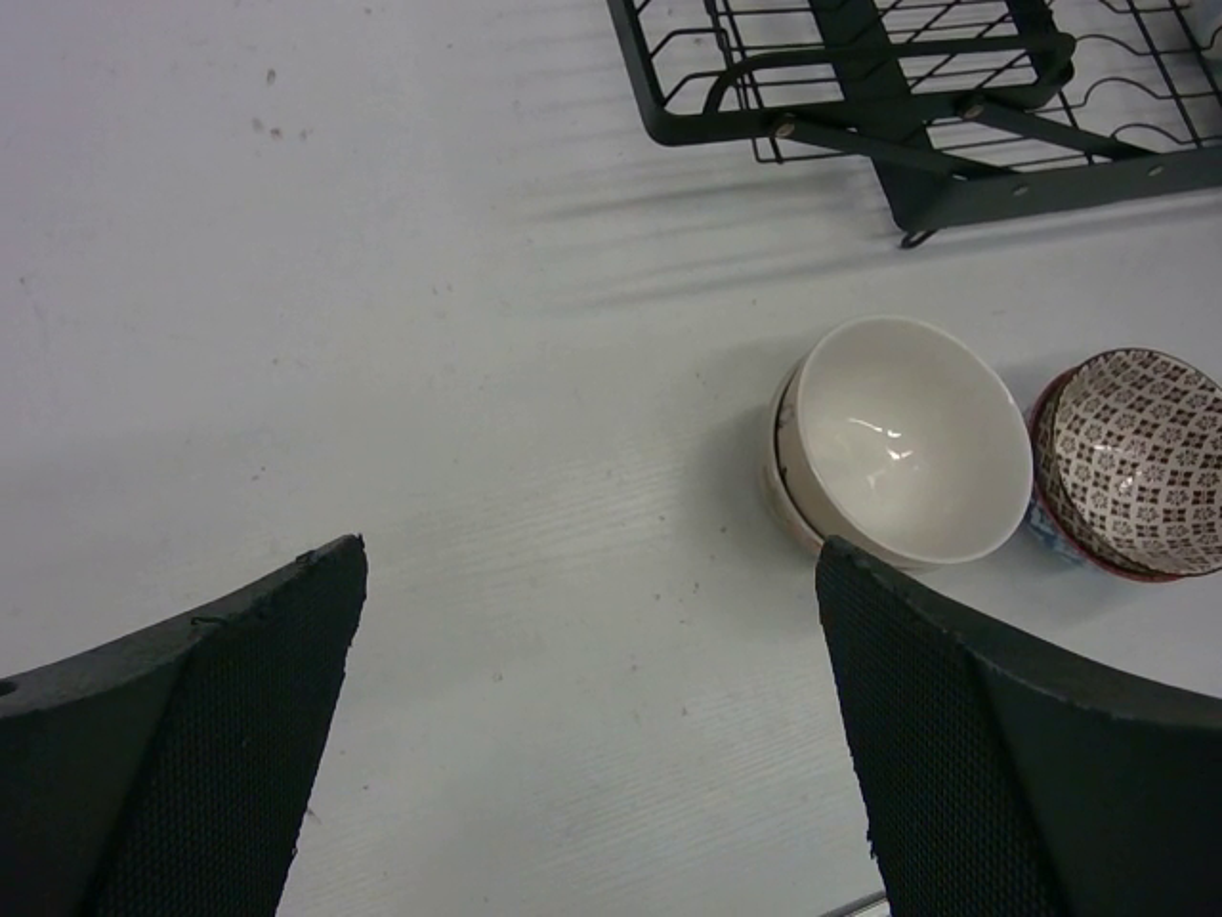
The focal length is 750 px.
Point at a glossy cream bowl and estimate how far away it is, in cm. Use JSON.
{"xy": [913, 434], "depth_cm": 37.9}
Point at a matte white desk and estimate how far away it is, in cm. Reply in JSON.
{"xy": [384, 289], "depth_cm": 38.9}
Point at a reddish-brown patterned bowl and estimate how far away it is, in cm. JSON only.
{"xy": [1142, 459], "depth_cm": 40.3}
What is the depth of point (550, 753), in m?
0.346
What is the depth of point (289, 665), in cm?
11.3
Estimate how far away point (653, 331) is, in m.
0.410
